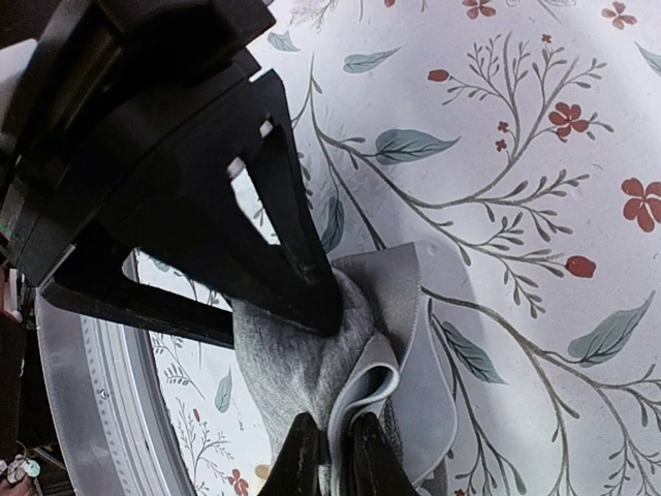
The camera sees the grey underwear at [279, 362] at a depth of 0.10 m.
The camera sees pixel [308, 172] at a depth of 0.15 m.
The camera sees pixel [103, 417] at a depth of 0.28 m.
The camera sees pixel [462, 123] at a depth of 0.11 m.
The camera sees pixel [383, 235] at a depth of 0.13 m.
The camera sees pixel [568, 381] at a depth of 0.09 m.
